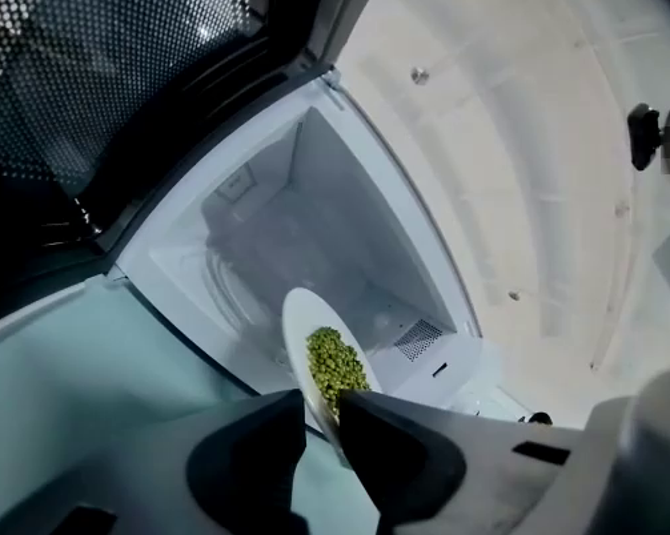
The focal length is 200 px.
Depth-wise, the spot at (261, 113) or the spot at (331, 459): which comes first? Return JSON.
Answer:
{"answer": "spot at (261, 113)"}
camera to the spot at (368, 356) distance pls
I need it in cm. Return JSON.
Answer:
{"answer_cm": 28.8}
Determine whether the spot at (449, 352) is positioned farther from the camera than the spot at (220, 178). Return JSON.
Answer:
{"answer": true}
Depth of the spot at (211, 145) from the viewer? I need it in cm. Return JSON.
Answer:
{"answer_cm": 11.8}
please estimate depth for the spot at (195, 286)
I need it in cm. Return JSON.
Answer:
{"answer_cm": 16.4}
